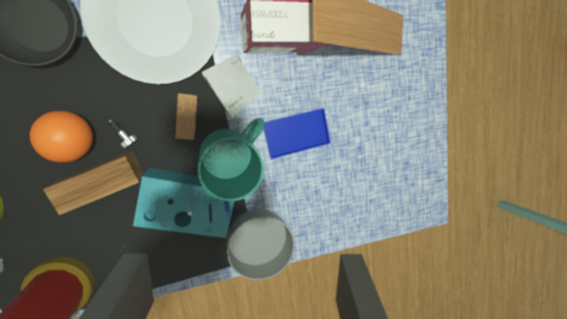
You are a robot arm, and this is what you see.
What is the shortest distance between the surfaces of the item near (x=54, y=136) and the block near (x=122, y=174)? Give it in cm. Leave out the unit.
2.0
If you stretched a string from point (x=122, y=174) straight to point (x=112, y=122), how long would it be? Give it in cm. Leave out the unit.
7.5
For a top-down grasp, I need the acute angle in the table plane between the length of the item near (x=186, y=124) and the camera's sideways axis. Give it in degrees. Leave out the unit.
83
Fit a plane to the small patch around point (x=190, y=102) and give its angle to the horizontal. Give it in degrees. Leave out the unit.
0
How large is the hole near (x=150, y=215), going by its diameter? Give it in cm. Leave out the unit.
1.7
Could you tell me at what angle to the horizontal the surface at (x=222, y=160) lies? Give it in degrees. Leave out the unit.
0
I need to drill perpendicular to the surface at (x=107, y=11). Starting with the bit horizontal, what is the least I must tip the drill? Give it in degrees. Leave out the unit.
66
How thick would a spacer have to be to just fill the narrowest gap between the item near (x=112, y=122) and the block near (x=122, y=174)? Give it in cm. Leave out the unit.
0.9
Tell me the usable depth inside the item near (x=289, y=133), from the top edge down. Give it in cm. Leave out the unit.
0.8
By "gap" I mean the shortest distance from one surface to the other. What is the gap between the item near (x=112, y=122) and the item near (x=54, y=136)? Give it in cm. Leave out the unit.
2.2
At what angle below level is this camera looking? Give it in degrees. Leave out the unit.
72
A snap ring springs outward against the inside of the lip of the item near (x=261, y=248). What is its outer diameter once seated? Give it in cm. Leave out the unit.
10.3
